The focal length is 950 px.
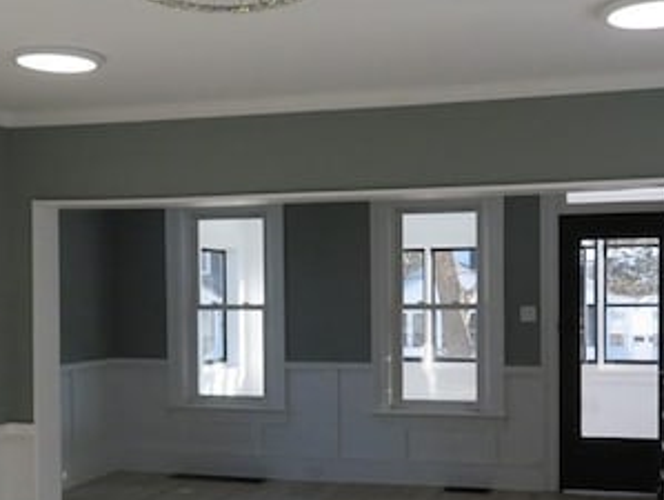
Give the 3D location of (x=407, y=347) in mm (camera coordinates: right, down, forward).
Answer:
(607, 791, 7581)

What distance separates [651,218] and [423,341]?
6.41 ft

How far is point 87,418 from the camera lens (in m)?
7.87

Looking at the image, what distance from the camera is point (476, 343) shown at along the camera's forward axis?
24.2 feet

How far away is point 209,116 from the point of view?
3991 millimetres

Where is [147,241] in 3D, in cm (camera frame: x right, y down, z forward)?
(-159, -7, 814)

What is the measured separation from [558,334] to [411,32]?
4.72 metres

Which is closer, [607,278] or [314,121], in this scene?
[314,121]

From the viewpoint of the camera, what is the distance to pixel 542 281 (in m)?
7.21

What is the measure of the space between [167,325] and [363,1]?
5.81 meters

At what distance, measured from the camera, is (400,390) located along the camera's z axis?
24.8 ft

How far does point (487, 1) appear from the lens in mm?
2553

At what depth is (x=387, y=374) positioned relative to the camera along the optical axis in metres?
7.55

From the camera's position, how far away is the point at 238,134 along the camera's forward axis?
3.96 metres

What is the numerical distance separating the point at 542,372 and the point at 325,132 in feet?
12.9

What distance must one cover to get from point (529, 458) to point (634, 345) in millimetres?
1154

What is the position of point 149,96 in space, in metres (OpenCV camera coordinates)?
(-0.73, -0.61, 3.81)

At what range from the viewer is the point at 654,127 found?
348 cm

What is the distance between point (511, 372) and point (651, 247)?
1.38m

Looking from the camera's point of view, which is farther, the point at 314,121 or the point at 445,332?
the point at 445,332
